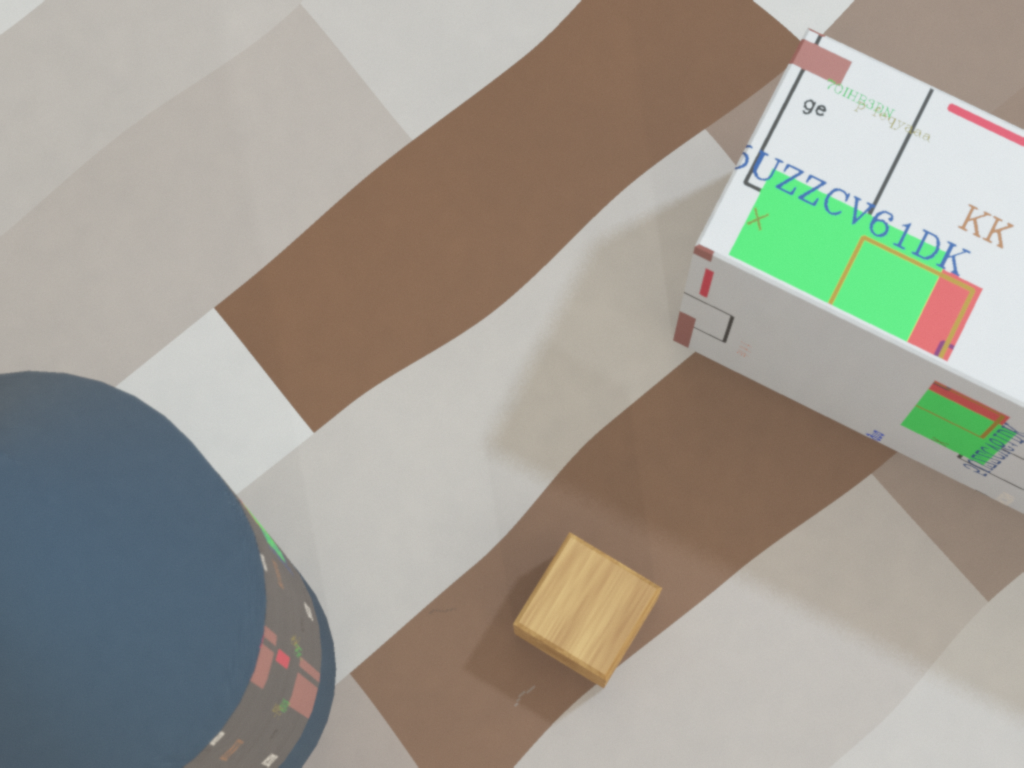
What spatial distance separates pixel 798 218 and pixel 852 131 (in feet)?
0.077

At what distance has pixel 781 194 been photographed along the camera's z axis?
0.518 metres

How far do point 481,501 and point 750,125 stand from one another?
12.2 cm

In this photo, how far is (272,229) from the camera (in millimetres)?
616

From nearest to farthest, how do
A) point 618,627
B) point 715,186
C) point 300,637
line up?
point 300,637
point 618,627
point 715,186

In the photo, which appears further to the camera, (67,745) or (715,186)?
(715,186)

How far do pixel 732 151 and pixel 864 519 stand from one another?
0.103m

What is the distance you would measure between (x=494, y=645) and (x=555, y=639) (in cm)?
3.0

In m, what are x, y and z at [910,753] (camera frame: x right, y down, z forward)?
(0.099, 0.092, 0.586)

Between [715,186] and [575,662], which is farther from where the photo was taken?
[715,186]

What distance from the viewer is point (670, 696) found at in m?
0.590

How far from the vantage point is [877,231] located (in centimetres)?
51.6

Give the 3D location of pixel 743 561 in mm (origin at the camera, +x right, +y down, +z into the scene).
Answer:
(59, 45, 597)

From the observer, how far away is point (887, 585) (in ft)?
1.951

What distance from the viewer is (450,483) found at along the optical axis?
60.2 cm

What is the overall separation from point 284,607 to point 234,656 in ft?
0.207

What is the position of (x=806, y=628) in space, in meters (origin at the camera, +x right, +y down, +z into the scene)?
(0.074, 0.062, 0.593)

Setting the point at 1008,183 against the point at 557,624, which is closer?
the point at 1008,183

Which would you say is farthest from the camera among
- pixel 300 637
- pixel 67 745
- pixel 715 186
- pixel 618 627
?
pixel 715 186

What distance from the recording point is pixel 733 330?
0.568 meters

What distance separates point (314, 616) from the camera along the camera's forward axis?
0.549 metres

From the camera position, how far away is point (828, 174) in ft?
1.702
